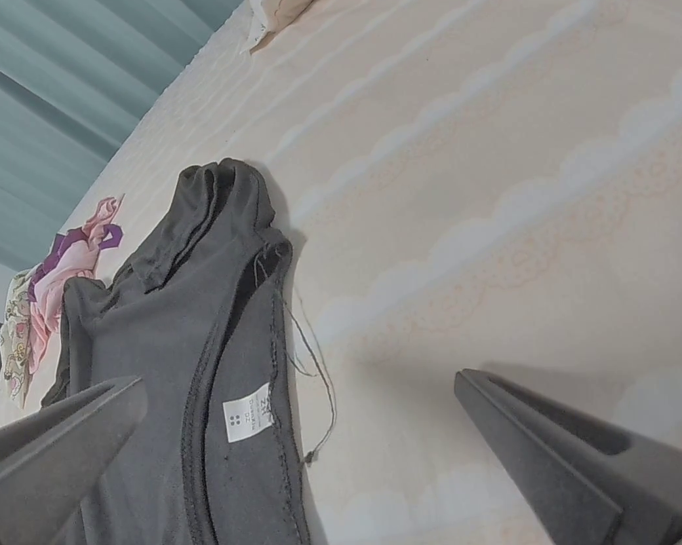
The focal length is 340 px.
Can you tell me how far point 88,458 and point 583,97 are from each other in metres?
0.201

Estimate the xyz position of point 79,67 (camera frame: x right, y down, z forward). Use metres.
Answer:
(-1.166, -0.889, 1.060)

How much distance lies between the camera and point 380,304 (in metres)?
0.140

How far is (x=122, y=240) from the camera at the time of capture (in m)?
0.449

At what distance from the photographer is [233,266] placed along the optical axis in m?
0.203

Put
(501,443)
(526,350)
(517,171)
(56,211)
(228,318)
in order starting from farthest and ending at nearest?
(56,211) → (228,318) → (517,171) → (526,350) → (501,443)

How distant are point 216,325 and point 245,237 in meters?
0.057

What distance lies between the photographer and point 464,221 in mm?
132

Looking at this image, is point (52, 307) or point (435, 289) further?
point (52, 307)

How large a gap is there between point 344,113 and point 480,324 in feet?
0.540

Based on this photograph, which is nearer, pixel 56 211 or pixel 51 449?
pixel 51 449

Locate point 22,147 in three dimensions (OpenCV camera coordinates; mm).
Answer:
(-1731, -622, 1276)

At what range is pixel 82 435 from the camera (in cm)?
6.1

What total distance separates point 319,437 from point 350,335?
4.2 cm

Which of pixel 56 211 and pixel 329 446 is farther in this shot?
pixel 56 211

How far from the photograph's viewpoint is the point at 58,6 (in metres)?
0.816

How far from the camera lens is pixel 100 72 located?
3.653ft

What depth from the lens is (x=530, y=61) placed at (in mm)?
136

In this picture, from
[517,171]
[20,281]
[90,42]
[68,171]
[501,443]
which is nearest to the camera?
[501,443]

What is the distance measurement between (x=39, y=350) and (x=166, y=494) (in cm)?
64.2

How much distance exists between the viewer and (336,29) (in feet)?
0.921

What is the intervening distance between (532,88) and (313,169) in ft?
0.433

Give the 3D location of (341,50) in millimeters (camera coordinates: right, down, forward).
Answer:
(5, -190, 256)
